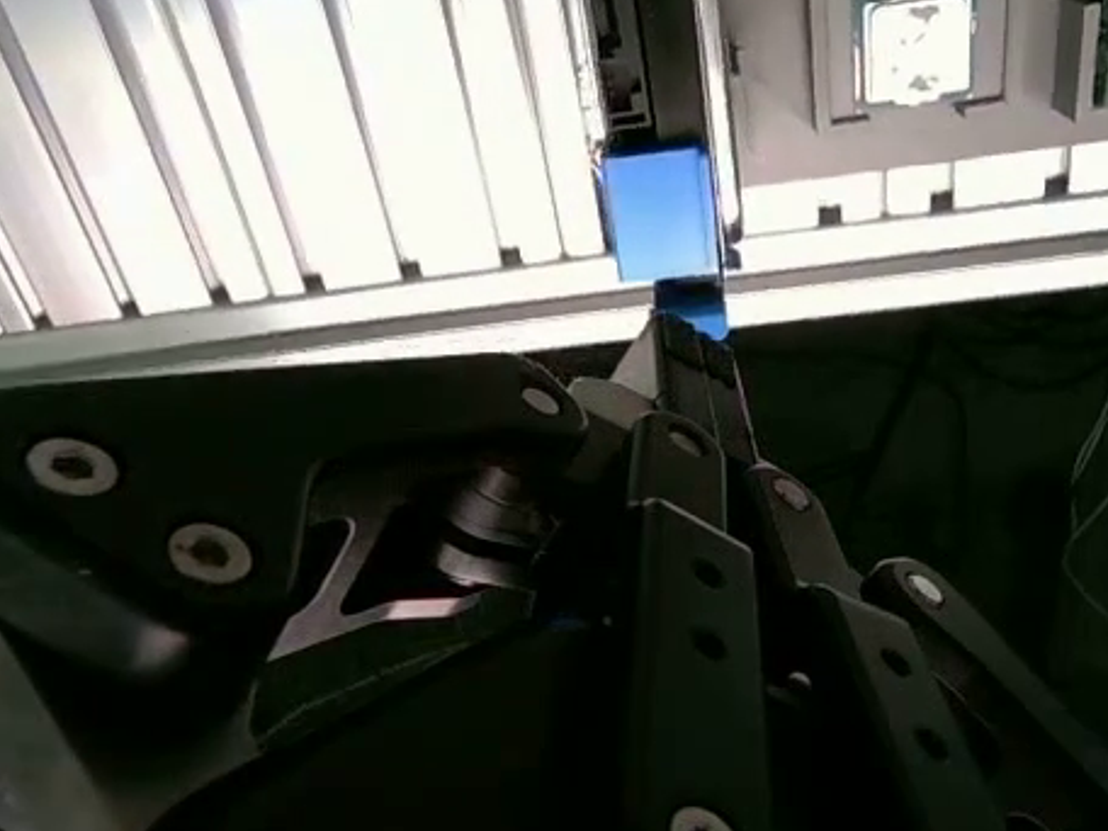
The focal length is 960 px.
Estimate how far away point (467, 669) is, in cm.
8.0
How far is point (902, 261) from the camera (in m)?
0.361
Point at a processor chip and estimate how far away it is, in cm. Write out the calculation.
Position in the image: (917, 30)
Edge pixels: (856, 41), (973, 41)
Span in pixels = 973 − 856 = 117 px
Actual span ≈ 3.6 cm
Depth = focal length × actual span / span in pixels = 960 × 3.6 / 117 = 29.5 cm
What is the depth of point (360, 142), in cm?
34.4
